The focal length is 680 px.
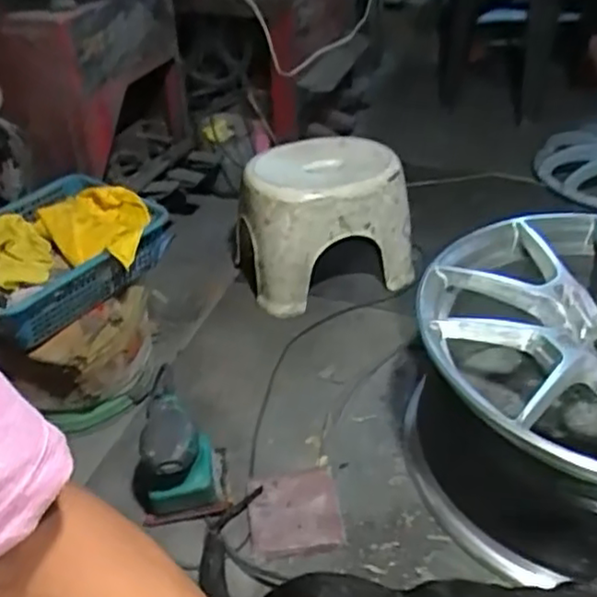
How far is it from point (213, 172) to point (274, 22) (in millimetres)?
372

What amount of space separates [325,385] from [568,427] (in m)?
0.379

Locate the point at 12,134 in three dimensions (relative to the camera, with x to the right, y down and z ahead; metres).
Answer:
(-0.442, -0.253, 1.065)

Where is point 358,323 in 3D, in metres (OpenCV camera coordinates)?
(0.112, 0.047, 1.267)

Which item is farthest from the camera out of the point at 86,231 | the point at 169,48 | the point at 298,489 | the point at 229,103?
the point at 229,103

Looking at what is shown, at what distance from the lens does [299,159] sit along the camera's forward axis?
1.314 metres

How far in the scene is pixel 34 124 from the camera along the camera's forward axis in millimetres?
1148

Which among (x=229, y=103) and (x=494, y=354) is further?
(x=229, y=103)

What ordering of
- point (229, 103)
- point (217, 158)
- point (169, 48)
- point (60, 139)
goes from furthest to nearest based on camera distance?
point (229, 103)
point (217, 158)
point (169, 48)
point (60, 139)

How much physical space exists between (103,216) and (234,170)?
605 millimetres

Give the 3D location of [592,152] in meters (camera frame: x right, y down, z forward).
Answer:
(0.684, -0.339, 1.592)

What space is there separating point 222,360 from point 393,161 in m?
0.467

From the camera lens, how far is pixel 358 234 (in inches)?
48.68

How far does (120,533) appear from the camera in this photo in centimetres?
35.6

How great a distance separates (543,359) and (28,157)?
848 millimetres

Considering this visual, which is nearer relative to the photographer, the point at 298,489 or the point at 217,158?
the point at 298,489

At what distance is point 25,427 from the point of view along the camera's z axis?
0.960ft

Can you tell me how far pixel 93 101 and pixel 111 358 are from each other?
495 millimetres

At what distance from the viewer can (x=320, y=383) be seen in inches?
43.68

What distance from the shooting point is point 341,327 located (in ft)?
4.154

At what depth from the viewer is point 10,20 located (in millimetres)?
1177

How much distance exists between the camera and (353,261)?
135.7 centimetres

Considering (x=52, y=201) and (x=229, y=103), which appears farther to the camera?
(x=229, y=103)
